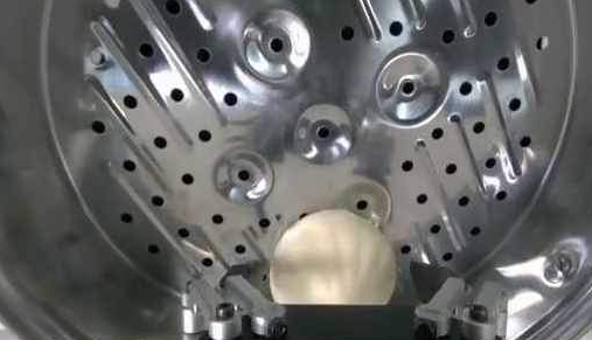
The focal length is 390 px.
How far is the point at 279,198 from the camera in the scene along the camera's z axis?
0.227 metres

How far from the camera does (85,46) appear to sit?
19.1cm

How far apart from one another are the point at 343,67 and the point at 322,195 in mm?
74

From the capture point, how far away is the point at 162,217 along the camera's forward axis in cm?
23.0

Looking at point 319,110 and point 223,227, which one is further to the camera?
point 223,227

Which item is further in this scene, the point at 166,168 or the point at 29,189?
the point at 166,168

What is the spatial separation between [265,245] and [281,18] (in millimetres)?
130

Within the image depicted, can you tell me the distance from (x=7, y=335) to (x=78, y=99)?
0.386 meters

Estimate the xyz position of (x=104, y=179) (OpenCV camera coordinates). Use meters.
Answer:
(-0.105, 0.005, 0.219)

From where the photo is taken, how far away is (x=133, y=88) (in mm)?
200

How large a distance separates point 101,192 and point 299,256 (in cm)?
11.8

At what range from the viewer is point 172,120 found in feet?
0.679

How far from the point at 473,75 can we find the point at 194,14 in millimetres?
143

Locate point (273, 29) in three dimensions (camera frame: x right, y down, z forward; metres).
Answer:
(-0.010, -0.067, 0.189)

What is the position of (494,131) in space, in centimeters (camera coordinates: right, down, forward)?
(11.2, -2.2, 21.1)

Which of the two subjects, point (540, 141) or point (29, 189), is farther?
point (540, 141)

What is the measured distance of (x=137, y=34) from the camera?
0.623 ft

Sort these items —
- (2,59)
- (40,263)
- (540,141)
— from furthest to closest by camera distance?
(540,141), (40,263), (2,59)

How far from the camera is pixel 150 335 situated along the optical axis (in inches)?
8.53

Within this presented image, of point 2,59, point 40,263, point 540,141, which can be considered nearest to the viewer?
point 2,59

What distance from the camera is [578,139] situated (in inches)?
8.04

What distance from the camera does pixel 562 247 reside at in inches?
7.87

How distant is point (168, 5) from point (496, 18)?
159 millimetres
